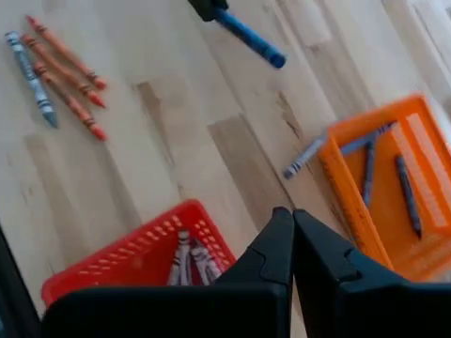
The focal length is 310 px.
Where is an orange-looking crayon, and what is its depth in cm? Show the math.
Pixel: (46, 75)
Edge pixels: (34, 62), (105, 139)
Size in pixels = sqrt((105 - 34)^2 + (139 - 62)^2) = 105 px
True size ≈ 8.9 cm
Distance = focal length * true size / size in pixels = 310 * 8.9 / 105 = 26.3 cm
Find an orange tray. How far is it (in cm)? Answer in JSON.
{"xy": [417, 257], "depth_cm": 29.0}
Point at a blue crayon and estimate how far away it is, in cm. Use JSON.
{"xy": [229, 23], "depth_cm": 18.1}
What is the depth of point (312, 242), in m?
0.078
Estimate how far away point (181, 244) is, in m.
0.250
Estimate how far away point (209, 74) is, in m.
0.305
